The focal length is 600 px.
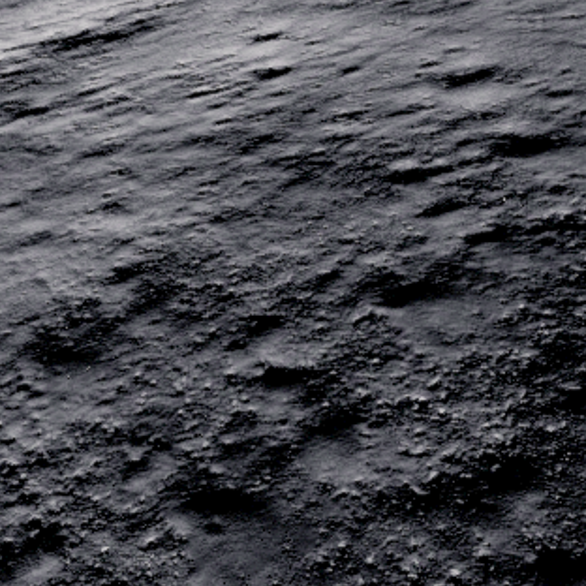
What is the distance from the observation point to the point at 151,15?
958 inches

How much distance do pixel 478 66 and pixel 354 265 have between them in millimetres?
6742

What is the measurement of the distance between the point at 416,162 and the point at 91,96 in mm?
12009

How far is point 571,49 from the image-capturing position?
42.6 ft

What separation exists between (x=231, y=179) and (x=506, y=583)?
9121mm

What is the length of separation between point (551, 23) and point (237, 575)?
1371cm

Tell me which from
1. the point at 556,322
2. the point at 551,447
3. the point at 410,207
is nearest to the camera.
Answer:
the point at 551,447

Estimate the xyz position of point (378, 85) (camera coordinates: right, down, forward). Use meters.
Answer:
(2.06, -5.05, 14.19)

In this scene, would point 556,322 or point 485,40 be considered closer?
point 556,322

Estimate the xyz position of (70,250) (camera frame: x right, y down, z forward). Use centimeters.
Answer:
(-459, -91, 1226)

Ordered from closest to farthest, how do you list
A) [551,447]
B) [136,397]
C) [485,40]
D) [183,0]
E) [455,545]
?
1. [455,545]
2. [551,447]
3. [136,397]
4. [485,40]
5. [183,0]

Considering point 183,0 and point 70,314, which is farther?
point 183,0

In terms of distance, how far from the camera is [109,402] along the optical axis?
9190 millimetres

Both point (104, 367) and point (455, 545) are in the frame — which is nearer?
point (455, 545)

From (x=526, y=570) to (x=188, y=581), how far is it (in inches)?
146

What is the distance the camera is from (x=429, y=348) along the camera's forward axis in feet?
28.2

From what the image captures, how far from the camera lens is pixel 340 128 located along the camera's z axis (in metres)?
13.2

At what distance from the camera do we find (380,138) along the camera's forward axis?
41.1ft

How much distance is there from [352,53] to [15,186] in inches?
374

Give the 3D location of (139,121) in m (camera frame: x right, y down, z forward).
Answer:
(-4.27, -4.83, 16.31)

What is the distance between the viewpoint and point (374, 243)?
10.3 metres

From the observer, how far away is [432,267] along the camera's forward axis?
9627mm

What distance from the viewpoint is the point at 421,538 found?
6.94 metres
